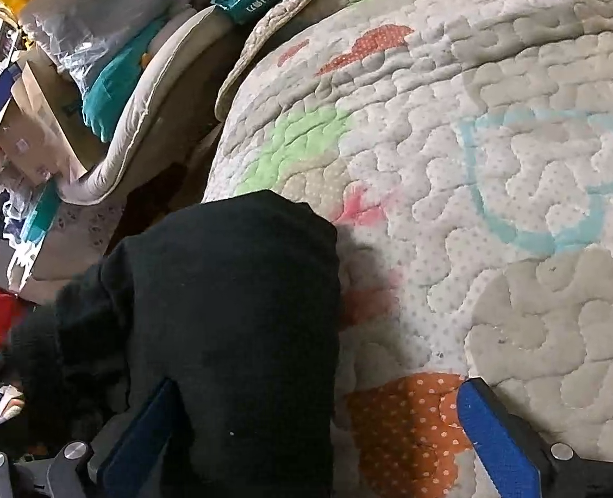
| camera proximity the black pants at (226,342) vs point (381,95) | The black pants at (226,342) |
| point (165,160) depth from viewpoint | 57 centimeters |
| nearer item, the quilted heart-pattern cover at (541,178) vs point (92,234) | The quilted heart-pattern cover at (541,178) |
| point-to-point distance point (241,297)–the quilted heart-pattern cover at (541,178) | 14 centimeters |
| 3D distance between point (381,95) and the black pants at (226,342) | 18 centimeters |
| distance camera to point (48,368) | 12 centimeters |
| point (241,297) distance to camera | 12 centimeters |
